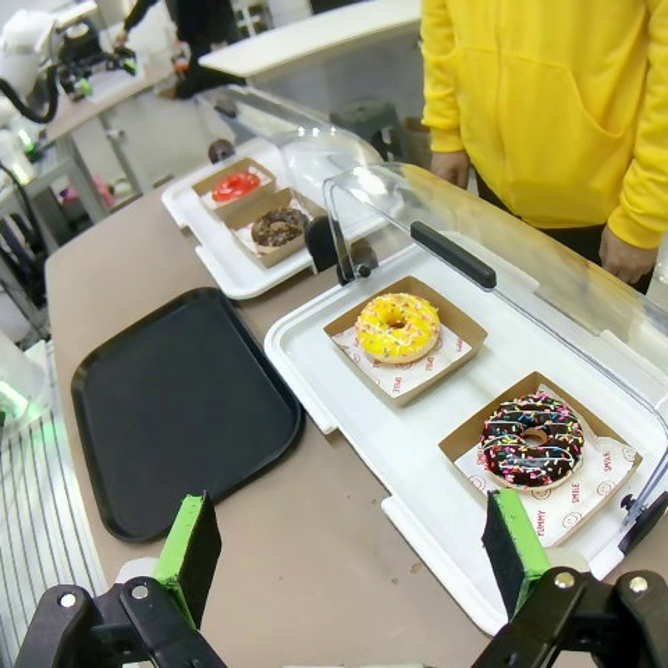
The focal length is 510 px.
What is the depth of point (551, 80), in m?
0.507
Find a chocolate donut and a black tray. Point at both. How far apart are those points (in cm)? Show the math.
Chocolate donut: at (526, 462), depth ≈ 43.0 cm
Black tray: at (183, 407), depth ≈ 66.0 cm
Difference across the image ≈ 39.9 cm
Depth difference = 66.0 - 43.0 = 23.0 cm
Total distance = sqrt(difference across the image^2 + depth difference^2) = sqrt(39.9^2 + 23.0^2) = 46.1 cm
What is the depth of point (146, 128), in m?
2.309
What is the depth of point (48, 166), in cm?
140.2
